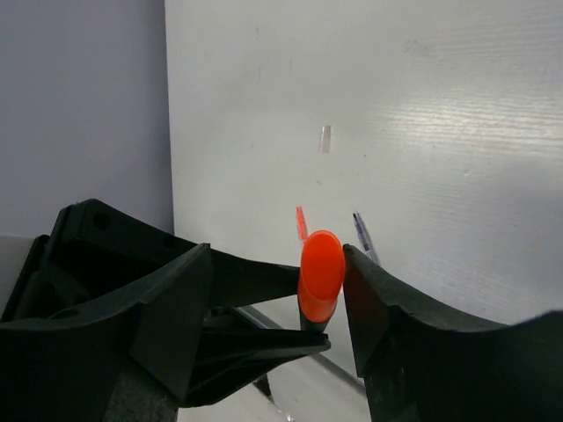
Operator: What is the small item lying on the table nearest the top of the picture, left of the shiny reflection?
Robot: It is a small, pale, rectangular strip that looks translucent.
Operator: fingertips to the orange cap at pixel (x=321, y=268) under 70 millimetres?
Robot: Yes.
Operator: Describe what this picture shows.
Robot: A black gripper holds an orange, round-ended object above a pale tabletop where a few small thin items are lying.
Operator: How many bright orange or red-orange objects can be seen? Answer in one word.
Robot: Two
